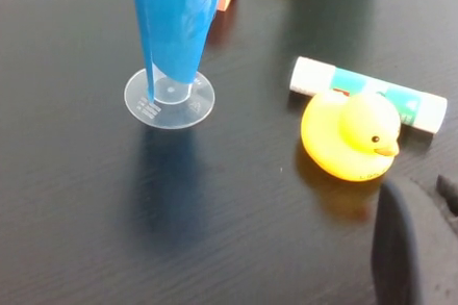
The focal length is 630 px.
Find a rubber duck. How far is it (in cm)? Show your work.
Position in the image: (350, 134)
Opposite edges: (302, 133), (397, 139)
Span in pixels = √((397 − 302)² + (139 − 133)²) = 95 px
Physical span ≈ 4.9 cm
Distance from the camera = focal length × physical span / span in pixels = 630 × 4.9 / 95 = 32.5 cm
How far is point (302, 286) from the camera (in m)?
0.28
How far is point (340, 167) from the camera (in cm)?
32.5
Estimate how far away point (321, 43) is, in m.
0.42
